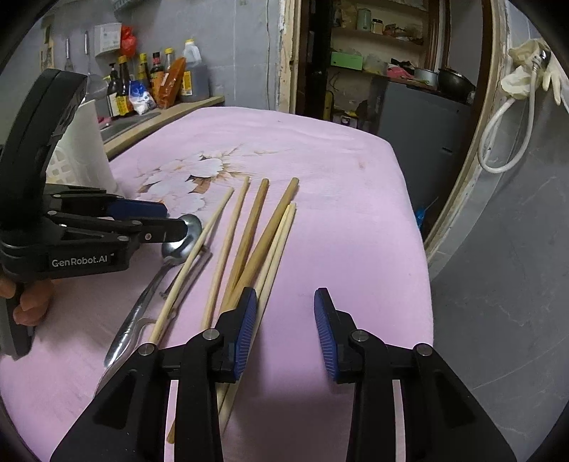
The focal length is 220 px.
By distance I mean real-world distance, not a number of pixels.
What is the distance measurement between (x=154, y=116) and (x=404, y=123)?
3.354 ft

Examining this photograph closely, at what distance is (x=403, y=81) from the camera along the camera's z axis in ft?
2.277

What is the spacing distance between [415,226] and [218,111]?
46.6 cm

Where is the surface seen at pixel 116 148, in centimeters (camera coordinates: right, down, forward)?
(-36.9, -20.0, 35.4)

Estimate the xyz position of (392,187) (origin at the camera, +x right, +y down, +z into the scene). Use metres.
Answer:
(0.128, -0.058, 0.227)

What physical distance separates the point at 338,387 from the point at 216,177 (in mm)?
231

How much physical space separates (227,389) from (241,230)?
12.2 centimetres

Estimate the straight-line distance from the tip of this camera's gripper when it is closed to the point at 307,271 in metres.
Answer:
0.027

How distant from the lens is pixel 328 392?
0.304ft

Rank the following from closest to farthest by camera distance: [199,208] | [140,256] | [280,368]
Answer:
[280,368]
[140,256]
[199,208]

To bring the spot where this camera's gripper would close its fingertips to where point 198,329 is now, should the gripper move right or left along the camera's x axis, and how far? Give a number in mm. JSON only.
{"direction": "left", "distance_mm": 51}

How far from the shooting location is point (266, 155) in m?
0.277

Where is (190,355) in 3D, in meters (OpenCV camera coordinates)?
(-0.031, 0.040, 0.062)

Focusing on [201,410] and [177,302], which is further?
[177,302]

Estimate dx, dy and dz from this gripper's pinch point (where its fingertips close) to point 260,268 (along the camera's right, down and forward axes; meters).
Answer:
(-0.016, -0.015, 0.018)

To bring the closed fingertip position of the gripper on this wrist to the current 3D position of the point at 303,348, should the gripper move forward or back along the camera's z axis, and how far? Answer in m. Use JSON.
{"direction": "back", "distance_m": 0.018}

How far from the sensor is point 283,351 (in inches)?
4.32

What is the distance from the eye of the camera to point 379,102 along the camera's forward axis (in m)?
0.830

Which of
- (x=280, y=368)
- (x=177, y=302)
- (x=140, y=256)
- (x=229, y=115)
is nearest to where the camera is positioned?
(x=280, y=368)

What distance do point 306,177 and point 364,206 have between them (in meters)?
0.075

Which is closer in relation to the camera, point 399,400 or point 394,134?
point 399,400

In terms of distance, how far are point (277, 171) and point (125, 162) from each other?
0.869ft

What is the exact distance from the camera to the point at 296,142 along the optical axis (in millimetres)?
311

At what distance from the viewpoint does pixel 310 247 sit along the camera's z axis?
0.161 m

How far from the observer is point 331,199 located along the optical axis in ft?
0.669

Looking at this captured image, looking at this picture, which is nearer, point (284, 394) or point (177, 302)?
point (284, 394)

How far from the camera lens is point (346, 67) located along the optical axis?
1266 mm
